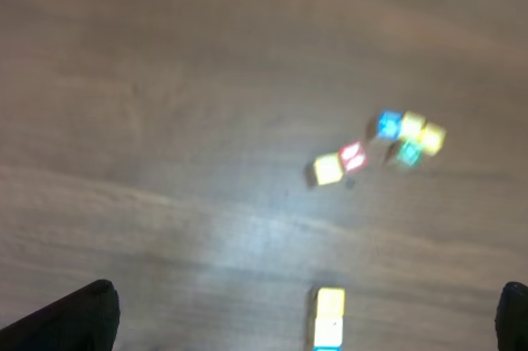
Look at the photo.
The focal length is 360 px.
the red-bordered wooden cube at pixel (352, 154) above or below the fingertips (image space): above
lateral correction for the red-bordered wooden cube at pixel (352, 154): right
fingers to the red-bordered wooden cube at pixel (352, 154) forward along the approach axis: 34.8cm
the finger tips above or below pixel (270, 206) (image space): below
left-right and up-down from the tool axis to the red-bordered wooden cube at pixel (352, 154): right: 6.2cm, down: 10.6cm
